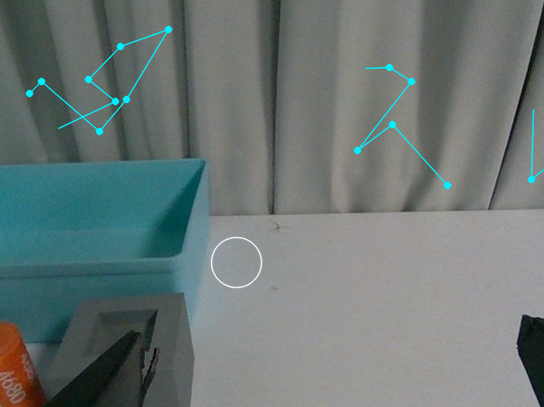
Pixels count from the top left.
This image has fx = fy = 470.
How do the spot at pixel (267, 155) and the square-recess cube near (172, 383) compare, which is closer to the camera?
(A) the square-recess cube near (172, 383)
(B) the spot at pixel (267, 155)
(A) the square-recess cube near (172, 383)
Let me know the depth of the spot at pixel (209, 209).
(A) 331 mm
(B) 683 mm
(B) 683 mm
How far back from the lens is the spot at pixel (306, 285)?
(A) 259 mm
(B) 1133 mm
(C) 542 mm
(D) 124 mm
(C) 542 mm
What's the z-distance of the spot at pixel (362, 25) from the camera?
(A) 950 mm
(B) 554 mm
(B) 554 mm
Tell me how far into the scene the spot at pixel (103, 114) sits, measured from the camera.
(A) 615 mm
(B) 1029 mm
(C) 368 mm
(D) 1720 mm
(A) 615 mm
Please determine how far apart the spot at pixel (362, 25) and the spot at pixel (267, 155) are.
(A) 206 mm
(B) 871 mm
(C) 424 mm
(A) 206 mm
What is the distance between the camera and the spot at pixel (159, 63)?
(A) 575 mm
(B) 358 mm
(A) 575 mm
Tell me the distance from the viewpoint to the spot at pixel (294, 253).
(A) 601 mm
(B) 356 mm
(A) 601 mm
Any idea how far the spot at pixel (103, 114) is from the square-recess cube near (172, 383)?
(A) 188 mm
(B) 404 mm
(B) 404 mm
